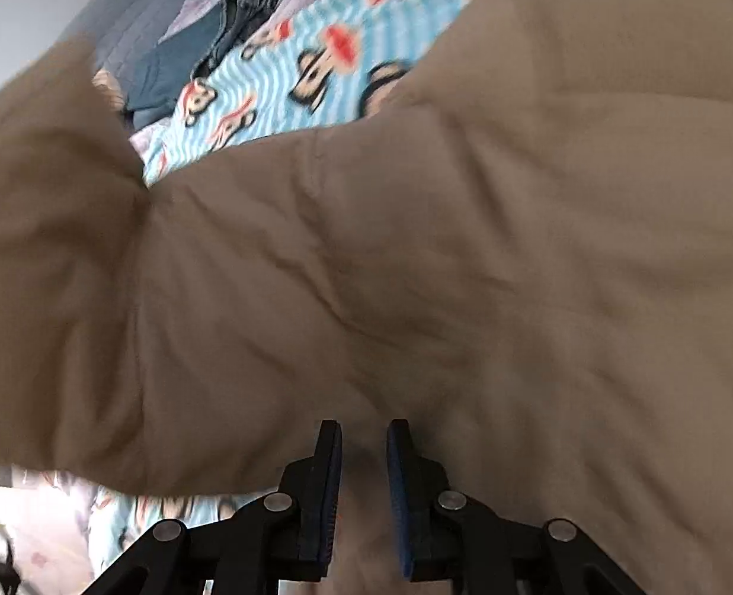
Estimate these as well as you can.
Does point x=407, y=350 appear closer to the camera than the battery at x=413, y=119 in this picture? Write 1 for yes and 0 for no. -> This photo doesn't show any battery.
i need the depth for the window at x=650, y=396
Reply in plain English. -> I'd need a view that shows the window, and this one doesn't.
